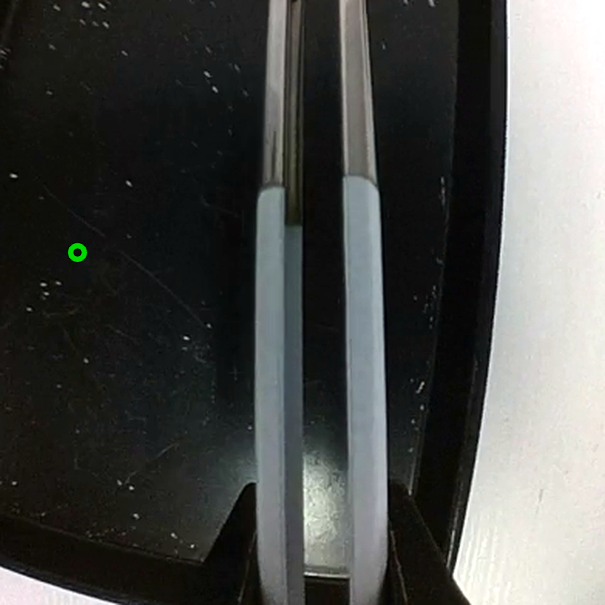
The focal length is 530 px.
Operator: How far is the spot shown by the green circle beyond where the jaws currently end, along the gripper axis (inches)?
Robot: Around 4.7 in
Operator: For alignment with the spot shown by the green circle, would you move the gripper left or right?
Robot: Left
